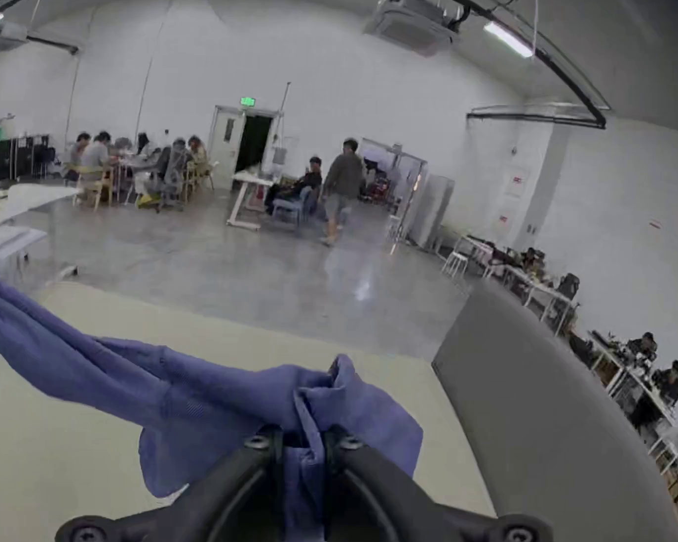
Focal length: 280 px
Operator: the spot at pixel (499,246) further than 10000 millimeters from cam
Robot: nope
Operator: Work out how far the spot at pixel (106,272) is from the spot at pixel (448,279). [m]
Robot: 5.211
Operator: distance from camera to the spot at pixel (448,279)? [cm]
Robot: 510.2
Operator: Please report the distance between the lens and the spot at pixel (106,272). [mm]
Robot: 1926
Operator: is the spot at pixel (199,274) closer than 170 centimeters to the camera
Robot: nope
